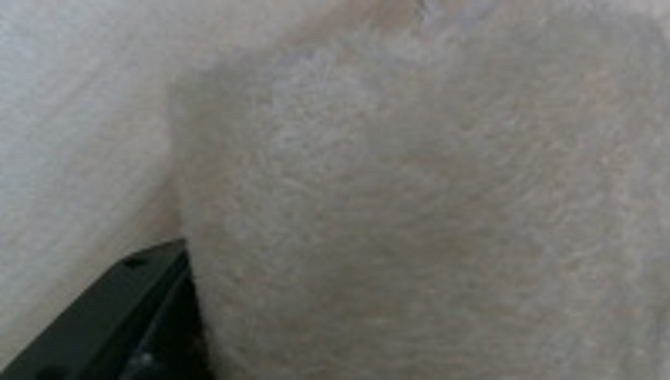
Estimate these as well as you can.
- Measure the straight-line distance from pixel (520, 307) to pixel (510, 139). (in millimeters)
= 15
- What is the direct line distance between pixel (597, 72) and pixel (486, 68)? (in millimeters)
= 11
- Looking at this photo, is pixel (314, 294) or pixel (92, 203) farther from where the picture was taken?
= pixel (92, 203)
